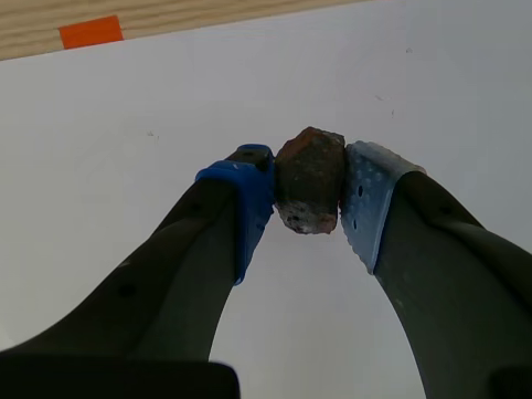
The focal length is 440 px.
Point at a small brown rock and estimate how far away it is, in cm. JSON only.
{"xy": [309, 171], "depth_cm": 13.7}
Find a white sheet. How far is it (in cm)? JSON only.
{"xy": [78, 165], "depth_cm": 14.4}
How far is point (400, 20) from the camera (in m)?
0.136
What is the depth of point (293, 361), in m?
0.151
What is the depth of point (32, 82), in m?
0.141
